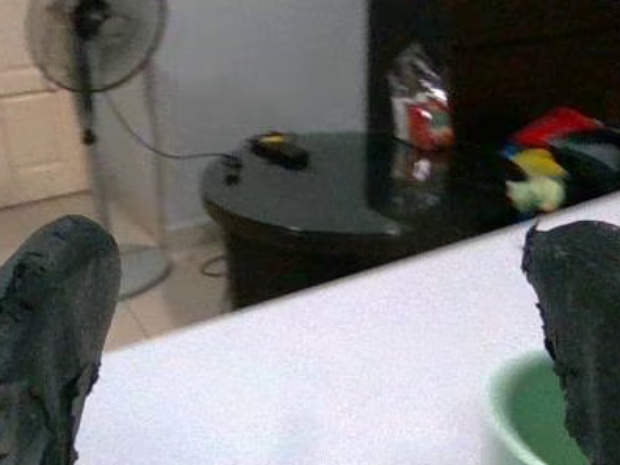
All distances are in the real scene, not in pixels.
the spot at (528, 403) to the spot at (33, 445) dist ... 21 cm.
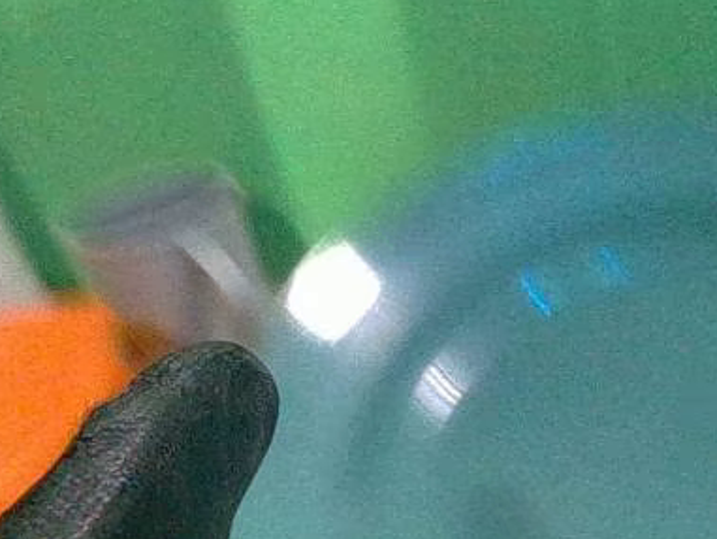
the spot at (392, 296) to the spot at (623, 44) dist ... 18 cm.
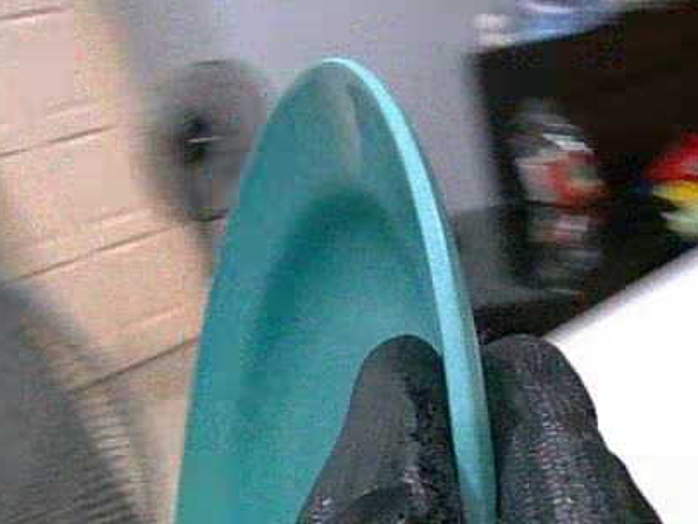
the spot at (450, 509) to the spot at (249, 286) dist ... 15 cm.
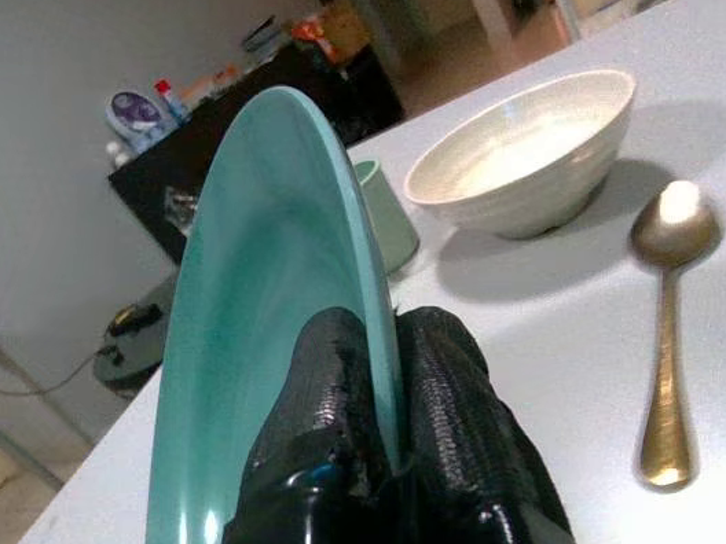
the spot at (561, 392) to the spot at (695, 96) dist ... 29 cm.
